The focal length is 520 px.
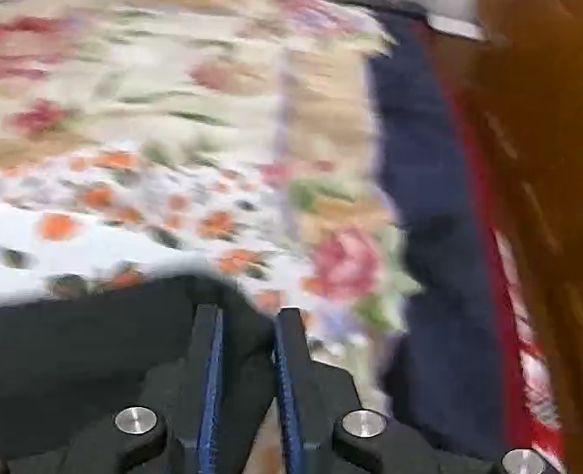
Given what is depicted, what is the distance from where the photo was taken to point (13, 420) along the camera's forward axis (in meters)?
0.137

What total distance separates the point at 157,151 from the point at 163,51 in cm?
33.4

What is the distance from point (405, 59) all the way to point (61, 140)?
28.53 inches

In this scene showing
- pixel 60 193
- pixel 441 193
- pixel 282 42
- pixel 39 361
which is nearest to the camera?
pixel 39 361

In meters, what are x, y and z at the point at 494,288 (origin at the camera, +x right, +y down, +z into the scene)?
(0.265, 0.070, 0.645)

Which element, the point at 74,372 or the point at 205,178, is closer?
the point at 74,372

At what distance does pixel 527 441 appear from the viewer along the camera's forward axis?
0.509m

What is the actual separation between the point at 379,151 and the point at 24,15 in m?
0.841

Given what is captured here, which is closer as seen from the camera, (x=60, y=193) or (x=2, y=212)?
(x=2, y=212)

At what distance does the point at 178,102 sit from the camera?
828mm

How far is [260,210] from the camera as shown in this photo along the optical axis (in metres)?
0.664

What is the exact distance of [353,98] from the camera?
0.913m

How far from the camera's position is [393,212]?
70.3 cm

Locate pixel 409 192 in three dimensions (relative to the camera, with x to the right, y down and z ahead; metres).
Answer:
(0.172, -0.062, 0.742)

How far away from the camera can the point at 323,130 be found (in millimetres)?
826

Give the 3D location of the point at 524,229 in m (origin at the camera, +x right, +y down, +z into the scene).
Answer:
(0.697, -0.009, 1.452)

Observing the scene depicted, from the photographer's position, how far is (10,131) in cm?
70.8

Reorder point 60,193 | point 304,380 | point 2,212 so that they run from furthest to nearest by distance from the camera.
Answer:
point 60,193
point 2,212
point 304,380

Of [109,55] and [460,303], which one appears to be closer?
[460,303]

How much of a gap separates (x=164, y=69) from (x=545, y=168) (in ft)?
3.521

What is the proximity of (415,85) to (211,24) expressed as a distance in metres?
0.448

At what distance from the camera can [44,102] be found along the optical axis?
77.6 centimetres

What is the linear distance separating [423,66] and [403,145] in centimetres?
32.2
